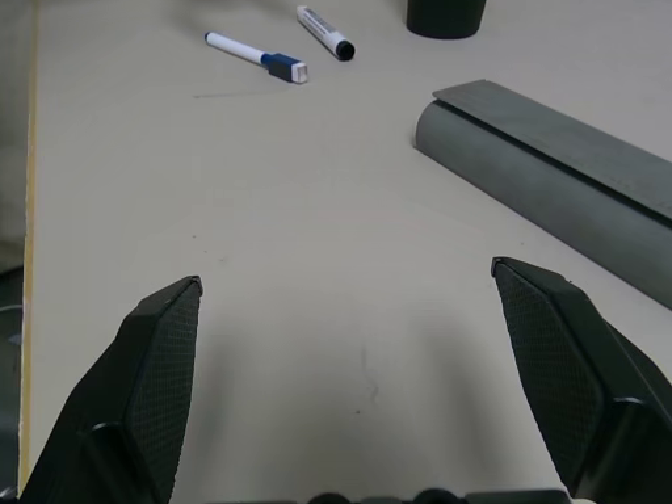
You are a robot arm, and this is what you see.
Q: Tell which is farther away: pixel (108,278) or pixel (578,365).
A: Pixel (108,278)
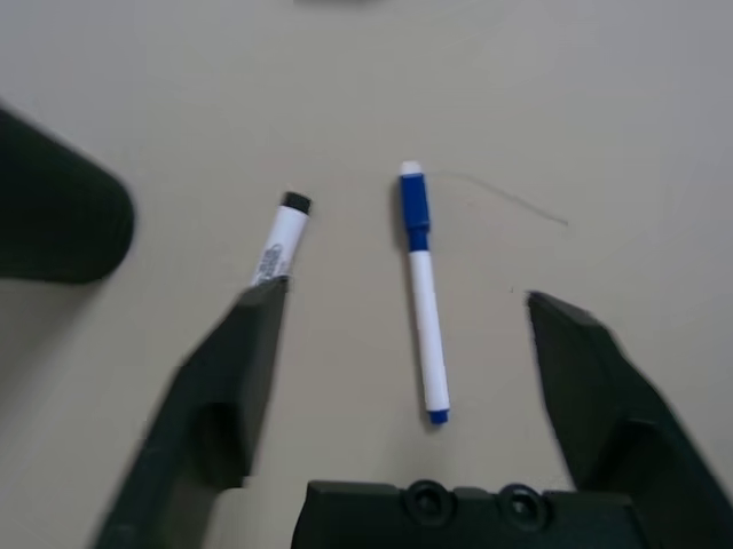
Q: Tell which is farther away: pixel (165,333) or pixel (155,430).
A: Pixel (165,333)
